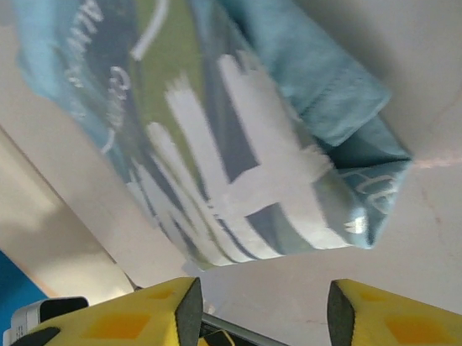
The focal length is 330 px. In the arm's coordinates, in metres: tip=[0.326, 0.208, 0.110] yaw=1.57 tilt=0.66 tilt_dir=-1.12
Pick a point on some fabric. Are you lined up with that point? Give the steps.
Fabric: at (246, 141)
Spot straight below the gripper: (342, 191)
Offset right in the image ≈ -0.043 m
Offset up in the image ≈ 0.006 m
Image right, in the arm's axes = (cos(yaw), sin(yaw)) = (cos(1.57), sin(1.57)) = (0.001, 1.000)
Image up, in the arm's axes = (-sin(yaw), cos(yaw)) = (-1.000, 0.001)
Move = offset right × image right + offset up × image up = -0.043 × (0.001, 1.000) + 0.006 × (-1.000, 0.001) = (-0.006, -0.043) m
New position = tip + move = (0.326, 0.208) + (-0.006, -0.043) = (0.320, 0.165) m
Length of the move = √((-0.006)² + (-0.043)²) = 0.043 m
Lined up (within 0.02 m)? 0.043 ≥ 0.02, so no
